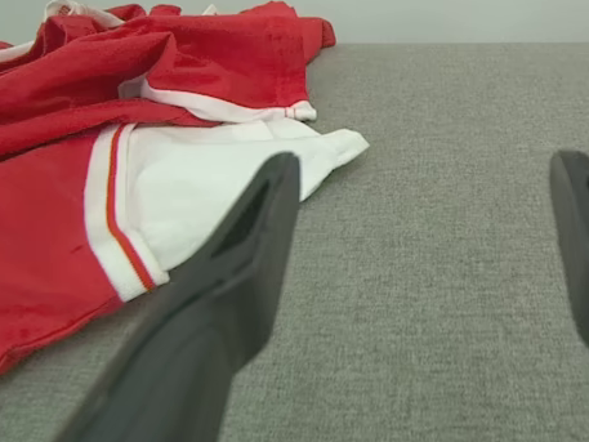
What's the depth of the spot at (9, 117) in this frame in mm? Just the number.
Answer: 335
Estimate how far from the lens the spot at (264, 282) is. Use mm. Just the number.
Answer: 90
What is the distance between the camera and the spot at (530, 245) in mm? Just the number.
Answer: 251
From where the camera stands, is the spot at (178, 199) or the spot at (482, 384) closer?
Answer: spot at (482, 384)
